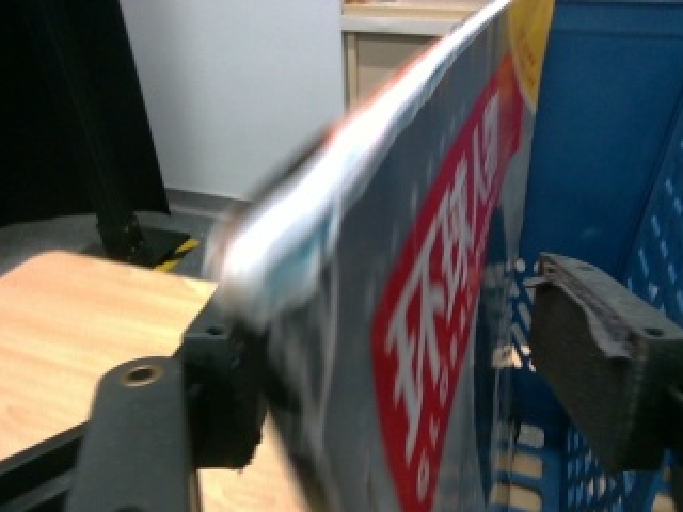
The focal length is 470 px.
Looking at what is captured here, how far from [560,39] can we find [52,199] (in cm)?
173.3

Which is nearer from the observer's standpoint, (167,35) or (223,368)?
(223,368)

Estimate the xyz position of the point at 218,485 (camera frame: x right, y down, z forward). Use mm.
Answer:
(-80, 151, 308)

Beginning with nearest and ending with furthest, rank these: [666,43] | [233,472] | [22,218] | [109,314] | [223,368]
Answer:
[223,368] < [666,43] < [233,472] < [109,314] < [22,218]

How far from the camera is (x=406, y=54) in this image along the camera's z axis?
49.86 inches

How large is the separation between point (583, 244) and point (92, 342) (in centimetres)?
40.5

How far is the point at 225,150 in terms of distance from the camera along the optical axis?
1.644 meters

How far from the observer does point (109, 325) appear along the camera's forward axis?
1.450ft

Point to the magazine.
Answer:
(389,310)

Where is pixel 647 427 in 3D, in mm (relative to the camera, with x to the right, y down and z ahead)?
(47, 27, 68)

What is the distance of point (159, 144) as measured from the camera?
5.661 feet

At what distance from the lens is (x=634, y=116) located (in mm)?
200

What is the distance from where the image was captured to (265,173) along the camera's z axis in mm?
1642

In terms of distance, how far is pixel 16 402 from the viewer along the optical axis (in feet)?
1.226

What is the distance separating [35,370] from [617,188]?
0.450 m

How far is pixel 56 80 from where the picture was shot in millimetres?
1294

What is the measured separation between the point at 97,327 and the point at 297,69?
1134mm

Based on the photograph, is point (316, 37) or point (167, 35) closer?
point (316, 37)
